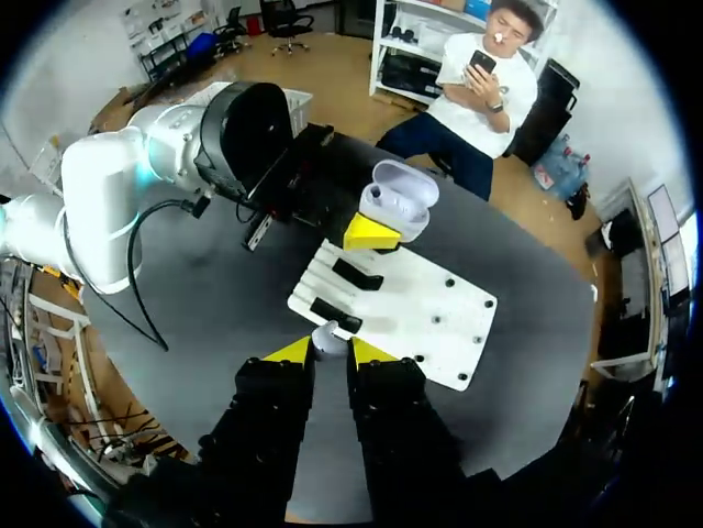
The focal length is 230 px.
Looking through the camera, the spot at pixel (277, 226) is about 0.37 m away.
The distance from the camera to the flat white rectangular plate at (406, 330) is 0.30 m.
The estimated depth of the spot at pixel (256, 228) from the camera is 0.17 m.
The camera is separated from the spot at pixel (144, 326) by 0.29 m.
